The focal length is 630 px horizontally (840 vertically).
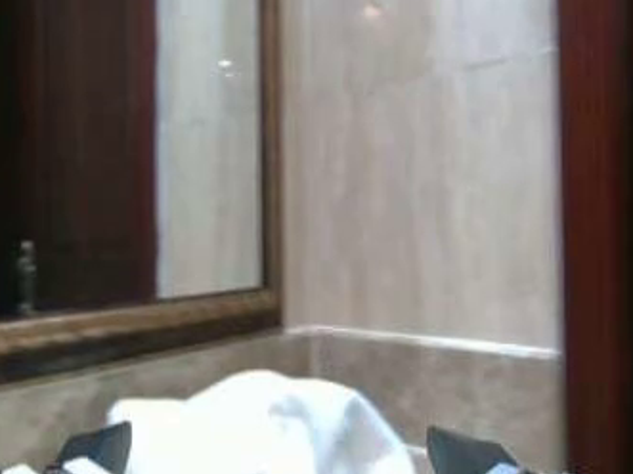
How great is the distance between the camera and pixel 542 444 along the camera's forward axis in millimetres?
805

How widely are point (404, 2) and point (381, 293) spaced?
32.2 centimetres

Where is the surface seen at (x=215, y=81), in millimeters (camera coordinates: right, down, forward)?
(-186, -212, 1116)

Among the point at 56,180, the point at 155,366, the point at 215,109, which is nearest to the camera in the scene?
the point at 155,366

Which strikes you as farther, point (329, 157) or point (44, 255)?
point (44, 255)

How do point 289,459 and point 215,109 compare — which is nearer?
point 289,459

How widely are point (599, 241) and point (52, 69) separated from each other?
1.267 m

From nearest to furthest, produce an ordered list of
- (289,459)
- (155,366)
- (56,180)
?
(289,459) < (155,366) < (56,180)

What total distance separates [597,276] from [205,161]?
0.652 m

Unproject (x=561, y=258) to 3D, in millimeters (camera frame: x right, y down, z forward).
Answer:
(294, 20, 793)

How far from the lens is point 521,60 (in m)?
0.843

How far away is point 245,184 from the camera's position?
3.535 feet

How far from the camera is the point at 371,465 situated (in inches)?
24.70

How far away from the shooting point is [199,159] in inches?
44.43

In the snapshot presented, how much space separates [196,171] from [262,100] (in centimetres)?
28.8

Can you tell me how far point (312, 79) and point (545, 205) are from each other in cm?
38.5

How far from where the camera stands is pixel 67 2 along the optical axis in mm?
1463

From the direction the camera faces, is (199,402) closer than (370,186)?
Yes

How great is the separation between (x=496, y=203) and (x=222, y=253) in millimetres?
475

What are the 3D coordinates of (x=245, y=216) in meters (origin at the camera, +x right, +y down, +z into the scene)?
(-0.125, -0.027, 1.076)

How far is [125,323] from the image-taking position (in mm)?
676

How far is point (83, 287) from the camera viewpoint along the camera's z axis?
1.424 metres

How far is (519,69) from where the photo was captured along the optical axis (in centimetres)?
84.4
